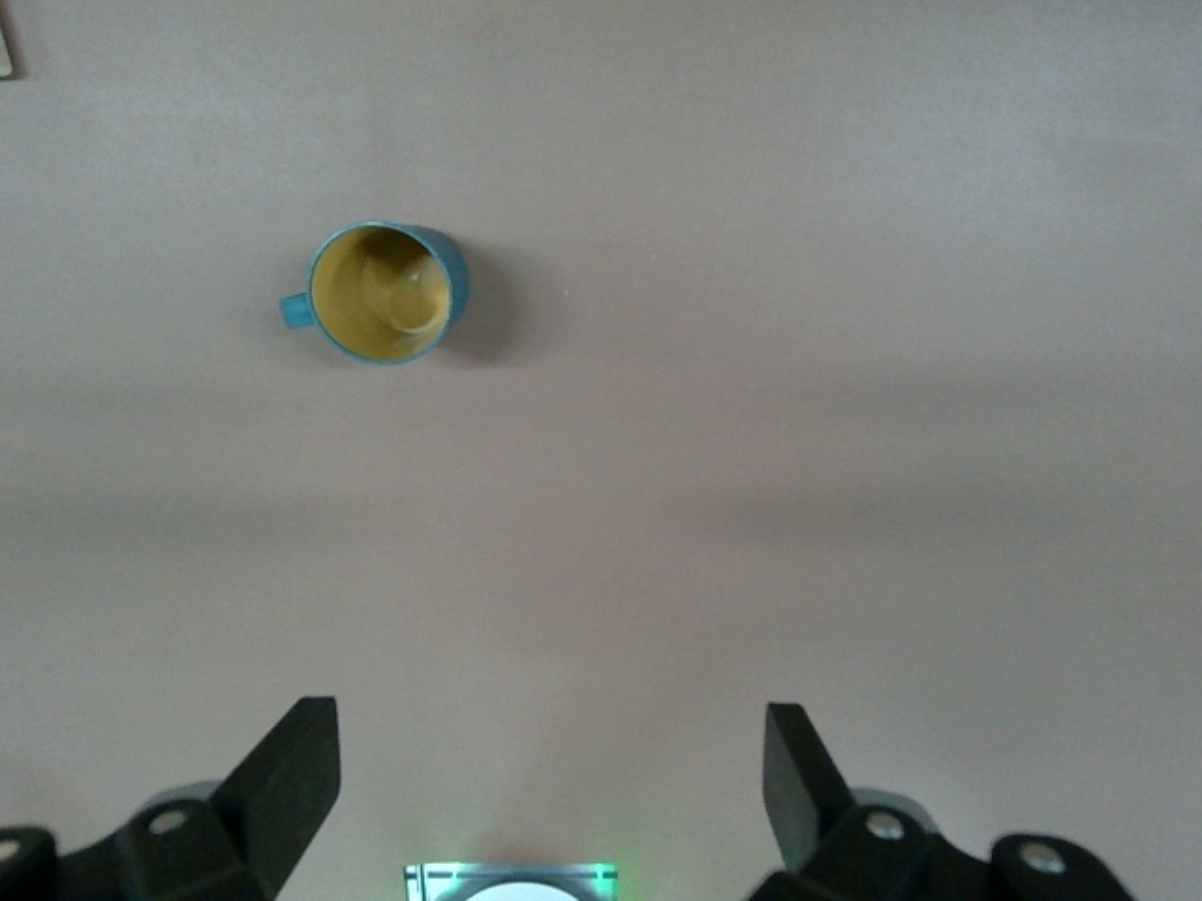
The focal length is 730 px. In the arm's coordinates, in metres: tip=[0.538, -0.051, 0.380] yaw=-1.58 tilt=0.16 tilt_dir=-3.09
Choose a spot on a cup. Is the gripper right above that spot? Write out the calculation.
Cup: pixel (385, 295)
Spot straight below the gripper: (579, 391)
Gap right in the image ≈ -0.133 m
Gap up in the image ≈ 0.070 m
Image right, in the arm's axes = (cos(yaw), sin(yaw)) = (cos(-1.58), sin(-1.58)) = (-0.009, -1.000)
Image up, in the arm's axes = (-sin(yaw), cos(yaw)) = (1.000, -0.009)
Move = gap right × image right + gap up × image up = -0.133 × (-0.009, -1.000) + 0.070 × (1.000, -0.009) = (0.071, 0.132) m
New position = tip + move = (0.538, -0.051) + (0.071, 0.132) = (0.609, 0.081) m
Distance to move = √(0.071² + 0.132²) = 0.150 m
Lined up (within 0.02 m)? 0.150 ≥ 0.02, so no
